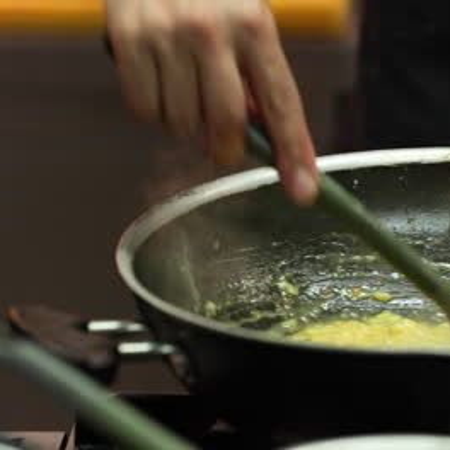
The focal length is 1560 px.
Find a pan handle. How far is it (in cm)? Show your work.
Position in the image: (89, 340)
Edge pixels: (7, 317), (183, 358)
Size in the image = sqrt((183 - 7)^2 + (358 - 317)^2) = 181 px
Actual size: about 8.5 cm
Depth = focal length * actual size / size in the image = 1560 * 8.5 / 181 = 73.3 cm
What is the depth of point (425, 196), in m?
0.985
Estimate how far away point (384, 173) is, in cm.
97.2
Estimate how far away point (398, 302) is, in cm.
99.5
